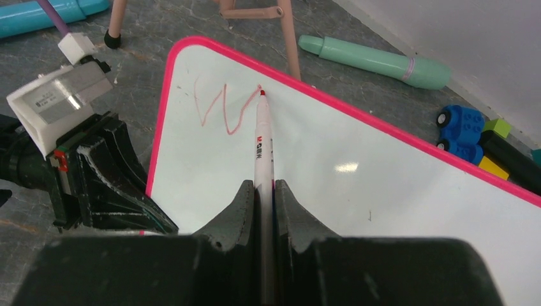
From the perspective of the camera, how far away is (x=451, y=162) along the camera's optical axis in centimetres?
18.5

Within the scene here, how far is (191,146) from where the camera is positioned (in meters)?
0.23

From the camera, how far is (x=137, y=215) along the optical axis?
0.27 metres

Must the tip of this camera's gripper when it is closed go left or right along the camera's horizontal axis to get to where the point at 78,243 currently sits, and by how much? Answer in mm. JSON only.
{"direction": "left", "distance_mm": 22}

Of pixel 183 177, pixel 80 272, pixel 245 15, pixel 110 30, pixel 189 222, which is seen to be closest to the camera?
pixel 80 272

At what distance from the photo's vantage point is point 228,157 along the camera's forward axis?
0.734ft

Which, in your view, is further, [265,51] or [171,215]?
[265,51]

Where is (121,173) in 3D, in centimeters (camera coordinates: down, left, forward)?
(1.8, 13.3, 24.8)

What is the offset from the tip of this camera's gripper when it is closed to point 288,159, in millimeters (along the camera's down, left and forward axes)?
(-13, -16, 62)

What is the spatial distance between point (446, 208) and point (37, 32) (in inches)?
21.20

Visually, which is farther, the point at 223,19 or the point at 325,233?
the point at 223,19

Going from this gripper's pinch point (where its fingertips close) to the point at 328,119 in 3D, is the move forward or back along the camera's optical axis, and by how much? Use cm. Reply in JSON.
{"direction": "forward", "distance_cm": 3.9}

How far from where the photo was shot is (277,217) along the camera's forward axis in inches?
3.65

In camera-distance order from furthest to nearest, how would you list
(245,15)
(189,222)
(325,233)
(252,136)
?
(245,15)
(189,222)
(252,136)
(325,233)

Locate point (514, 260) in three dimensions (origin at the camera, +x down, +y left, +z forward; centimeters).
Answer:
(8.1, -18.8, 20.9)

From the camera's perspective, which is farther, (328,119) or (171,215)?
(171,215)

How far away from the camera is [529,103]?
1.413ft

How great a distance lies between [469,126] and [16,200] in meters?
0.63

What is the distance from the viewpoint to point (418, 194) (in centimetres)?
20.1

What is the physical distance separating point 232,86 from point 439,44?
413 mm

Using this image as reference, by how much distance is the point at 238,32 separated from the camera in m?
0.43

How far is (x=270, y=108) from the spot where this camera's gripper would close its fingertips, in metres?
0.07

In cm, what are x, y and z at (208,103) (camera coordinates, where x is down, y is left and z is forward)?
(-3.7, 4.5, 20.3)

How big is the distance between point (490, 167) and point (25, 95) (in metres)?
0.57

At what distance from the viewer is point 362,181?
0.677 ft

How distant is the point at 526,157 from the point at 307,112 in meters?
0.44

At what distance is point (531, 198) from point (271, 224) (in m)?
0.20
